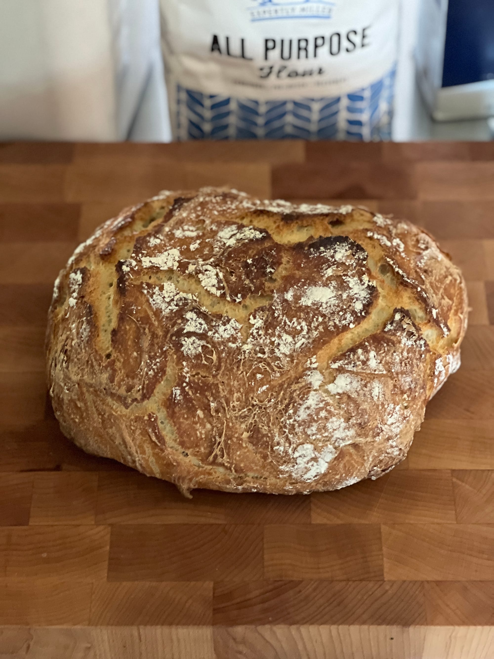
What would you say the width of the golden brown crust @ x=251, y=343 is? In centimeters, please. Roughly 24.0 cm.
